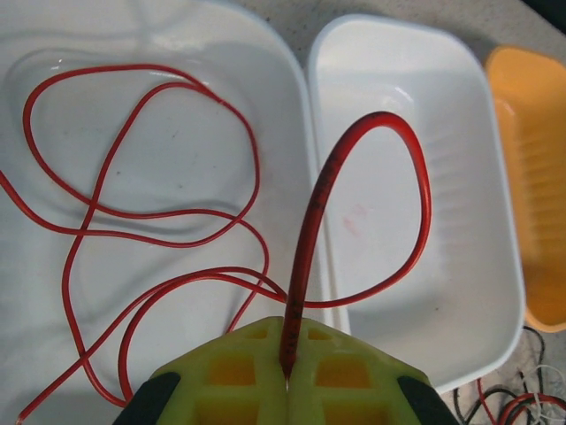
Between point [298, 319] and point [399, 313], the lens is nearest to point [298, 319].
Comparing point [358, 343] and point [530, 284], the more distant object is point [530, 284].
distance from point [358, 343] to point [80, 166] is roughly 185 millimetres
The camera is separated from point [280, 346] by 72 millimetres.
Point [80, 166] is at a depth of 194 millimetres.
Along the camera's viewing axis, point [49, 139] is 188 millimetres out.
